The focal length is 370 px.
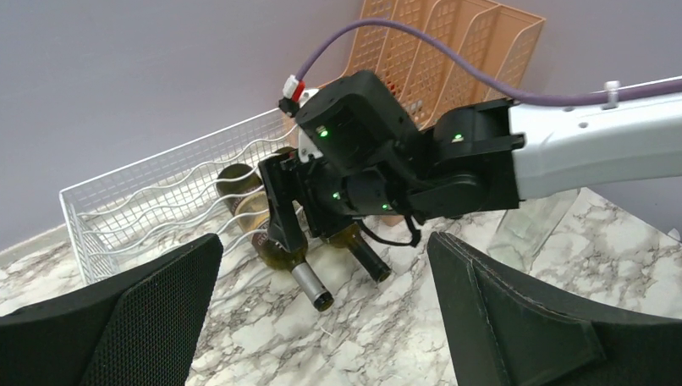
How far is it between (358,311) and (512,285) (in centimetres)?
46.9

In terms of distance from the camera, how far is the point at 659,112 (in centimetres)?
21.1

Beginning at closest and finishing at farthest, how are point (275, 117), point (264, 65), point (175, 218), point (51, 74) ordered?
point (51, 74), point (175, 218), point (264, 65), point (275, 117)

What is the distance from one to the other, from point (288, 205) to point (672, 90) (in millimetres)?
312

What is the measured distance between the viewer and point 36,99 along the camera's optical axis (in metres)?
0.51

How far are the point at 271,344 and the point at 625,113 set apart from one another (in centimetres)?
46.5

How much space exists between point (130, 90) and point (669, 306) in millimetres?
890

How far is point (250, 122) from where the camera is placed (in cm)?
75.4

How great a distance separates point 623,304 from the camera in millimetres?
539

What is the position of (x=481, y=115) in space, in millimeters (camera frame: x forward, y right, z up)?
(273, 105, 58)

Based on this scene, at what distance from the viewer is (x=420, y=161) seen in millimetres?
286

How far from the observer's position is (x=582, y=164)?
23.8 centimetres

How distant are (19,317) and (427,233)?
60.0 cm

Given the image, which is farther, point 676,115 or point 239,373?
point 239,373

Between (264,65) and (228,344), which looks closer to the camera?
(228,344)

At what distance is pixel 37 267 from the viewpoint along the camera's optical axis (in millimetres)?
582

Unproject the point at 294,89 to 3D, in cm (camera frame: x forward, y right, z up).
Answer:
(36.9, -4.7, 10.4)

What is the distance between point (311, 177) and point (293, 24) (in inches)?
17.44

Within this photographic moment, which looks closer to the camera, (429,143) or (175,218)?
(429,143)

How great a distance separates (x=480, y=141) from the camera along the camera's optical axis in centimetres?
25.8

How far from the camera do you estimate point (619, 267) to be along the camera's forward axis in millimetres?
583

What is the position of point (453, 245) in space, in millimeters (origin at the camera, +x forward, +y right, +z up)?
(125, 39, -18)

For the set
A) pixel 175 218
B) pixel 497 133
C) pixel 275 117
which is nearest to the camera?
pixel 497 133
